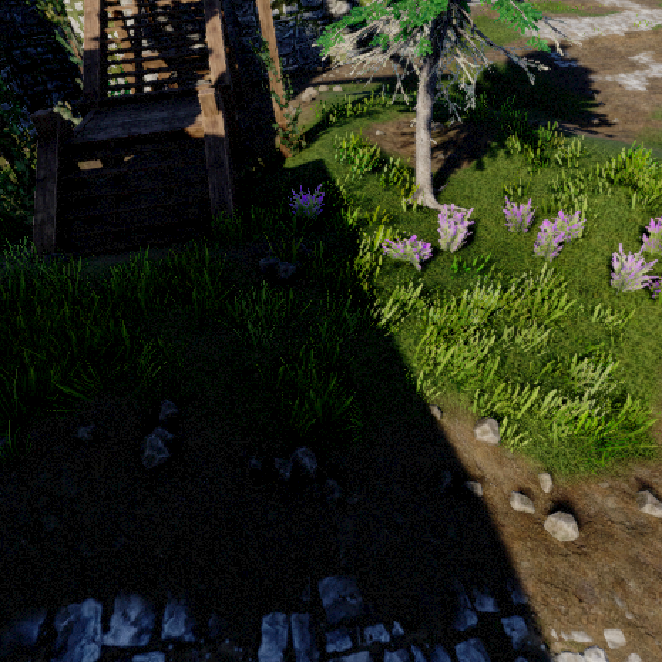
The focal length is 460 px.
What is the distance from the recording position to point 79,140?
856 cm

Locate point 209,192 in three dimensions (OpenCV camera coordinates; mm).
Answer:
(-2120, -2440, 7932)

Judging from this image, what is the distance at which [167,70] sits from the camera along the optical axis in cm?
1099

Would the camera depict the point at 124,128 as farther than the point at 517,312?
Yes

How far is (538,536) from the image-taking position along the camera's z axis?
14.9ft

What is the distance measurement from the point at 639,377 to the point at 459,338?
2.60 meters

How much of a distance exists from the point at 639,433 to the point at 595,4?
82.9 feet

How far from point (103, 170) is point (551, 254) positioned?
8.09 metres

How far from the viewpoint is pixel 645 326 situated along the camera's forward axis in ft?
21.6

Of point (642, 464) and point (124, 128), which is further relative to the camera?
point (124, 128)

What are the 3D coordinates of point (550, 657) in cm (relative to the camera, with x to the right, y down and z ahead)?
(180, 266, 381)

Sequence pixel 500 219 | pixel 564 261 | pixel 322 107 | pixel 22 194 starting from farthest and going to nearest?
pixel 322 107 → pixel 22 194 → pixel 500 219 → pixel 564 261

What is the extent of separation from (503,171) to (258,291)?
7255 mm

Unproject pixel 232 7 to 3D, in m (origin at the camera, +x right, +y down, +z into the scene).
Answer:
(-3.57, -11.81, 16.23)

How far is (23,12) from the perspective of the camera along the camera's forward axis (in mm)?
16612

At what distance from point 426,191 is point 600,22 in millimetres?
18150

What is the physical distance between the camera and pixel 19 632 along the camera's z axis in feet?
10.4

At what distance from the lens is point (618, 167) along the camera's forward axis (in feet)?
28.2

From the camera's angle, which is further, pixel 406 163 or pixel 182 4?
pixel 182 4

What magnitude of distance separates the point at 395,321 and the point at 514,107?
12.6m

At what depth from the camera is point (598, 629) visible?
3943mm

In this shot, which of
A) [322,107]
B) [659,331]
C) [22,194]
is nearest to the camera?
[659,331]

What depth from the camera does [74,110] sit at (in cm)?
1848
